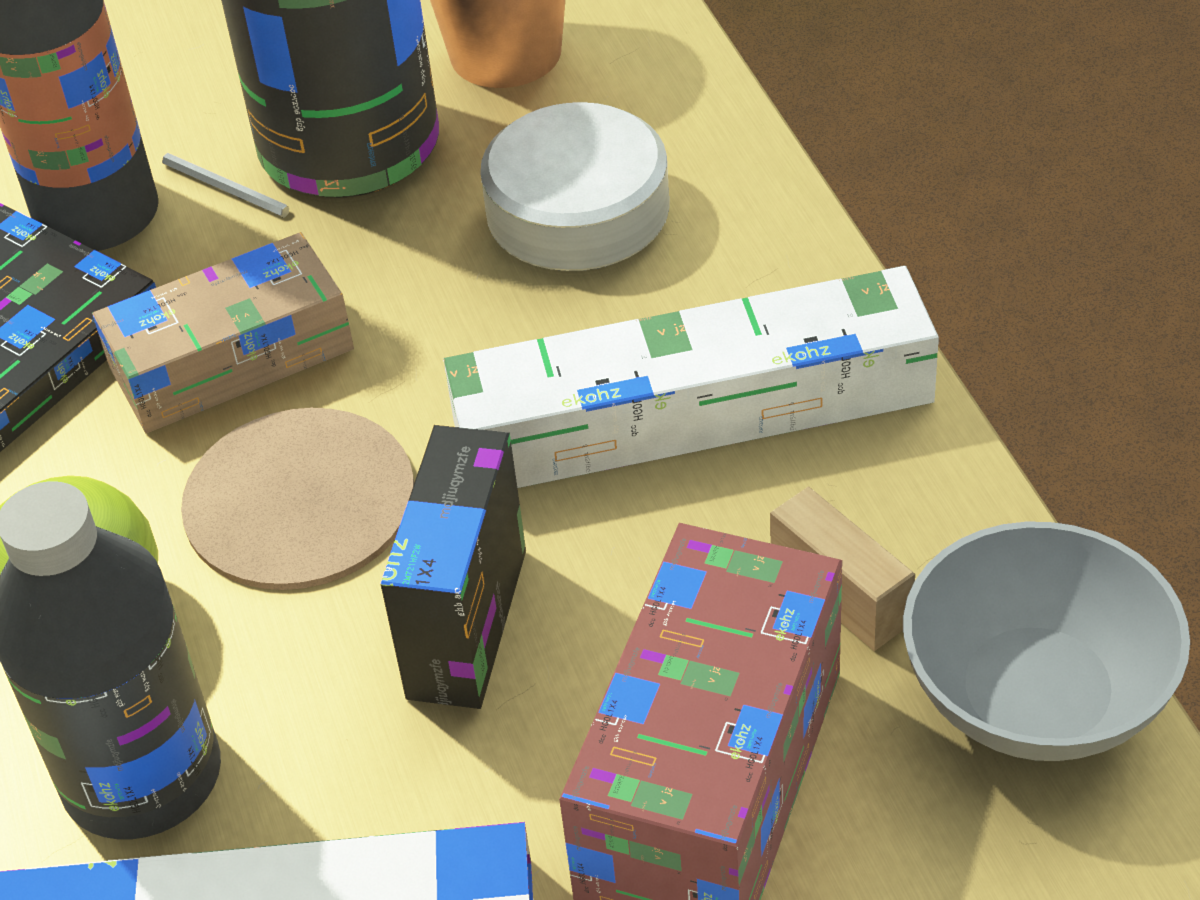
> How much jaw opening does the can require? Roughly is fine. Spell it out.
eight centimetres
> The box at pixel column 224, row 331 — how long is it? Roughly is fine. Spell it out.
ten centimetres
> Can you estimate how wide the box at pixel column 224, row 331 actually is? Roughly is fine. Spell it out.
six centimetres
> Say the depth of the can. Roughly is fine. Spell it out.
one hundred centimetres
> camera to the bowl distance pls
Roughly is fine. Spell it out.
eighty-six centimetres
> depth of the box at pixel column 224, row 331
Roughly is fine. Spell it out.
ninety-five centimetres
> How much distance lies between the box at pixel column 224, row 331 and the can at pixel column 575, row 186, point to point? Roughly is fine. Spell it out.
seventeen centimetres
